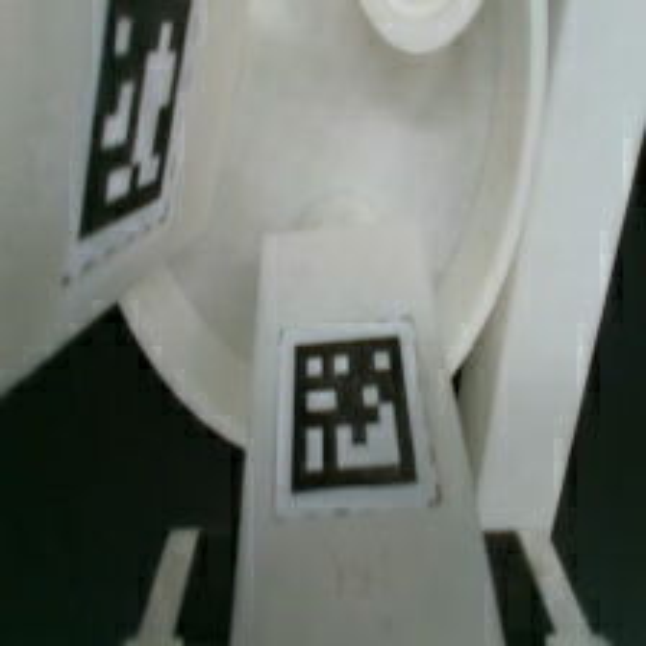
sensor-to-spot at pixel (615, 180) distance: 9.7cm
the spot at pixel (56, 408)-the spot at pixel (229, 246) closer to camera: the spot at pixel (229, 246)
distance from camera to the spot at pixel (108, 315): 15.3cm
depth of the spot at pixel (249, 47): 12.3cm
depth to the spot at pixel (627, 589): 15.8cm
